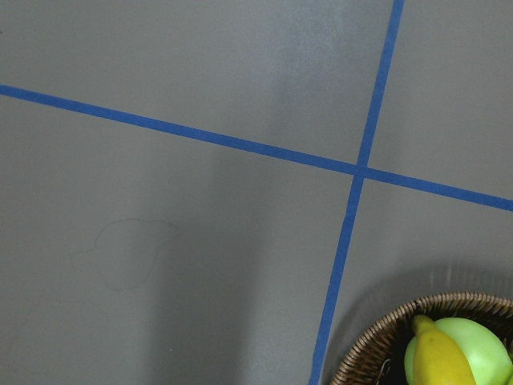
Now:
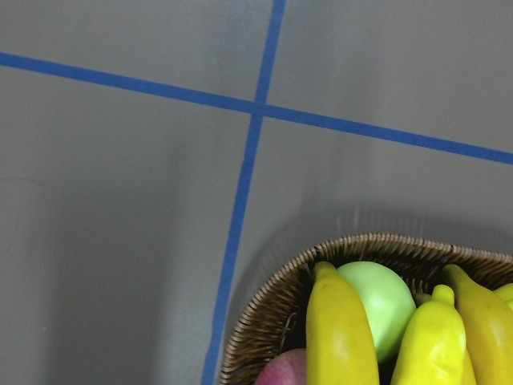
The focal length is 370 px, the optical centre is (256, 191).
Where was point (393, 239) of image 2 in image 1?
[489, 300]
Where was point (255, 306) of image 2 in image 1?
[358, 350]
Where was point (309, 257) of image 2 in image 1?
[409, 310]
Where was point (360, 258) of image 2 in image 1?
[454, 314]
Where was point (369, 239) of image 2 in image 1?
[466, 298]
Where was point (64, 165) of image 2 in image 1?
[195, 214]
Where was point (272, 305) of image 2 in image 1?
[371, 351]
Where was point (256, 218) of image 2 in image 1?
[355, 268]
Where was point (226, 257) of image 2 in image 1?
[327, 301]
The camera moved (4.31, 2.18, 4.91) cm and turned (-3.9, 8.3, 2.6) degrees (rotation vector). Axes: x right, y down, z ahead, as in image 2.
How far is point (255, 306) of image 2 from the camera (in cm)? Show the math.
Match in image 1: (358, 350)
Lens distortion: small
Corrected for the turn = (358, 350) rotated by (3.9, -8.3, -2.6) degrees = (306, 314)
Disparity in x = 306 - 255 = 51 px
Pixels from centre = 306 - 256 = 50 px
Depth = (focal length · move right - pixels from centre · move ahead) / disparity = (370 · 4.31 - 50 · 4.91) / 51 = (1594.7 - 245.5) / 51 = 1349.2 / 51 = 26.5 cm
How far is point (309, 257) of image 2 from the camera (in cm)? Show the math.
Match in image 1: (409, 310)
Lens distortion: small
Corrected for the turn = (409, 310) rotated by (3.9, -8.3, -2.6) degrees = (352, 272)
Disparity in x = 352 - 309 = 43 px
Pixels from centre = 352 - 256 = 96 px
Depth = (focal length · move right - pixels from centre · move ahead) / disparity = (370 · 4.31 - 96 · 4.91) / 43 = (1594.7 - 471.36) / 43 = 1123.34 / 43 = 26.1 cm
